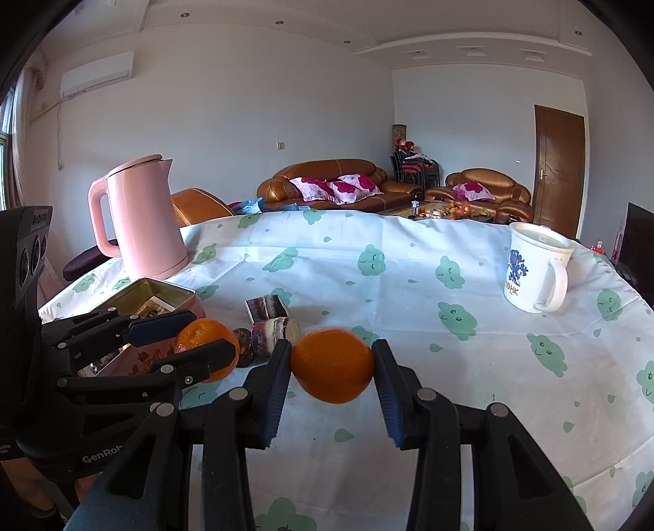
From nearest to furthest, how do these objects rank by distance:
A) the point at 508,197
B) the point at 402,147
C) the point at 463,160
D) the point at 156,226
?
the point at 156,226 → the point at 508,197 → the point at 463,160 → the point at 402,147

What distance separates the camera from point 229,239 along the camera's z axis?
46.0 cm

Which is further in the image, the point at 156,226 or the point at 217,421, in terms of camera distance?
the point at 156,226

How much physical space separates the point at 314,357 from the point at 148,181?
43.0 cm

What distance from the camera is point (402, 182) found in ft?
12.277

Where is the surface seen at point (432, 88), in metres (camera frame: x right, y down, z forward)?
(1.766, -3.320, 3.104)

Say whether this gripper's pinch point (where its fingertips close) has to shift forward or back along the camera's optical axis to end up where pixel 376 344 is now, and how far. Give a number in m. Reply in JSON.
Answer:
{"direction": "back", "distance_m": 0.019}

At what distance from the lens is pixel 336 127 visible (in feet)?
10.194

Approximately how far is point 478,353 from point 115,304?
445 millimetres

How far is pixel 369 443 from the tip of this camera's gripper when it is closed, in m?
0.079

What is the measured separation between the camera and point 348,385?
0.100 metres

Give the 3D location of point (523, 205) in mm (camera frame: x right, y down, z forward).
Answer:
(2547, -1003, 2462)

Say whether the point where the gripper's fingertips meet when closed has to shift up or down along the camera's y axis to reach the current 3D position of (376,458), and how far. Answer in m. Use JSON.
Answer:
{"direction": "down", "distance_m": 0.079}

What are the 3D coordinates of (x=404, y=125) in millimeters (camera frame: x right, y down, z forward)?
(1369, -2855, 3811)

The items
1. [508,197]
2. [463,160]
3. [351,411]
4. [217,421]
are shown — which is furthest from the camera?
[463,160]

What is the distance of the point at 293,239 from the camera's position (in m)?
0.434

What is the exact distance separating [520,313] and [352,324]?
216 millimetres

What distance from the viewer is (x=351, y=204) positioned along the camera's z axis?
8.384 feet

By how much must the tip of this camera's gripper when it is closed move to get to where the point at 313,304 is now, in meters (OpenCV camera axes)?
(-0.021, -0.009, 0.168)

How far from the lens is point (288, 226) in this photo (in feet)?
1.464

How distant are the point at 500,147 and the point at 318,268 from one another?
4156 millimetres

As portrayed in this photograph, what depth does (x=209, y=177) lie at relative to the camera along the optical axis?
2.221 meters

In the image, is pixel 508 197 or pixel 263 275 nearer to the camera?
pixel 263 275

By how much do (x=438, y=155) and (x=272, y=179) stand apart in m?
2.908

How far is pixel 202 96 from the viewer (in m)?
1.805

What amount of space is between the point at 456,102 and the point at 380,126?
4.734ft

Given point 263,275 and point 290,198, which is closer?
point 263,275
